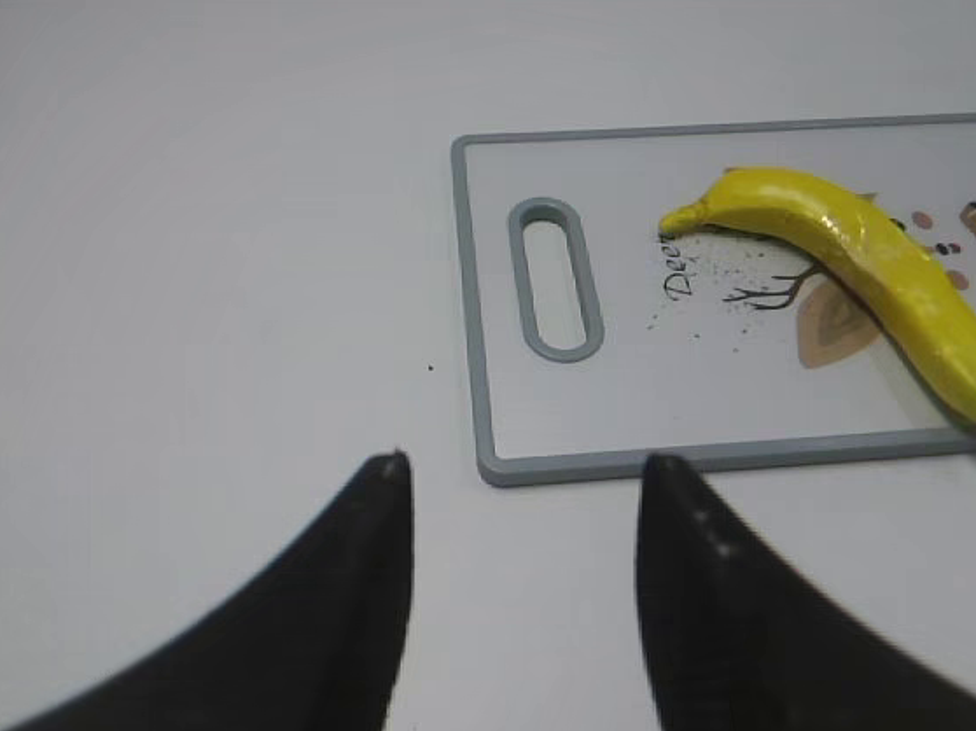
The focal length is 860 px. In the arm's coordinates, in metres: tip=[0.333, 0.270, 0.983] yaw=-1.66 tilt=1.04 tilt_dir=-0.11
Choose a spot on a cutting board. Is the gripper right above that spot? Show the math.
Cutting board: at (523, 464)
Where the gripper would land: below the image
Error right in the image ≈ 0.013 m
Error up in the image ≈ 0.129 m
Image right, in the arm's axes = (cos(yaw), sin(yaw)) = (cos(-1.66), sin(-1.66)) = (-0.089, -0.996)
Image up, in the arm's axes = (-sin(yaw), cos(yaw)) = (0.996, -0.089)
Move = error right × image right + error up × image up = 0.013 × (-0.089, -0.996) + 0.129 × (0.996, -0.089) = (0.127, -0.024) m
Target = tip + move = (0.333, 0.270) + (0.127, -0.024) = (0.460, 0.246) m
Distance to move = √(0.127² + (-0.024)²) = 0.129 m
Lined up (within 0.02 m)? 0.129 ≥ 0.02, so no
